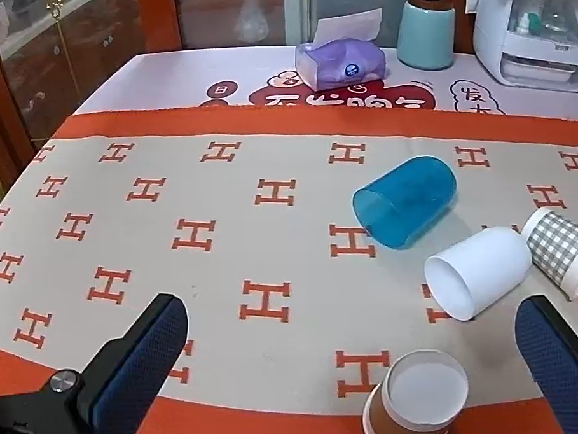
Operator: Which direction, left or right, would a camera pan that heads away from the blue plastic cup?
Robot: left
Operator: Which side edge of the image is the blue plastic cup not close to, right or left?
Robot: left
